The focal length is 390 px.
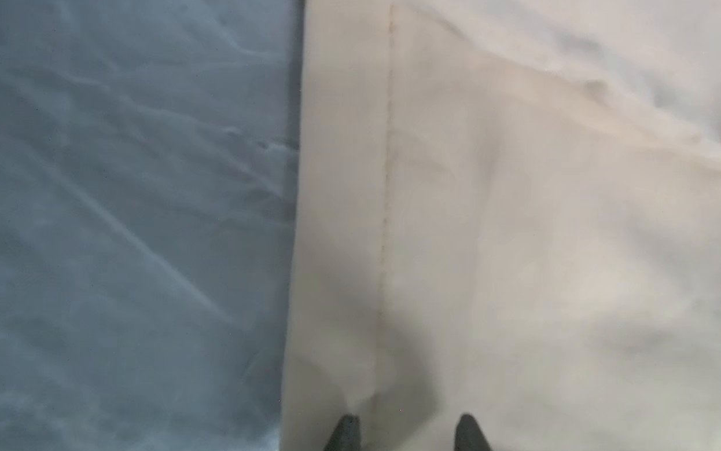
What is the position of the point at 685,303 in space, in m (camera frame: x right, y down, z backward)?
(0.088, 0.020, -0.094)

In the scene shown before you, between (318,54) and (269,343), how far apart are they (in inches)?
2.87

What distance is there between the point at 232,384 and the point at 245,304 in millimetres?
21

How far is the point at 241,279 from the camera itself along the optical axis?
109 mm

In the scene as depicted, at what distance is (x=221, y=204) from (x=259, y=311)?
0.028 meters

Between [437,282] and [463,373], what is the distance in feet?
0.086

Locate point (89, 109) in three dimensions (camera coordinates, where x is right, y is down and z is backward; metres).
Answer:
(-0.066, -0.027, -0.104)

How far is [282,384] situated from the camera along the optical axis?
0.366ft

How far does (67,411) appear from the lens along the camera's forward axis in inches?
4.42

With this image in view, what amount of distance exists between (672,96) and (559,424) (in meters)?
0.087

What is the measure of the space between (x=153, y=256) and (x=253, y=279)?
1.00 inches

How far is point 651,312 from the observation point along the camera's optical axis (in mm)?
95

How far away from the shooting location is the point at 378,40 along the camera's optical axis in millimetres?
98

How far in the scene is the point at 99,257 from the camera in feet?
0.355

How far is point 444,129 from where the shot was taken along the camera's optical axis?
97 millimetres

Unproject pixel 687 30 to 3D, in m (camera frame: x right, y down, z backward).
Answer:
(0.080, -0.045, -0.085)

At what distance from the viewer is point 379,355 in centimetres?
11.0

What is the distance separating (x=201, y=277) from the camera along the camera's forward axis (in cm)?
10.9
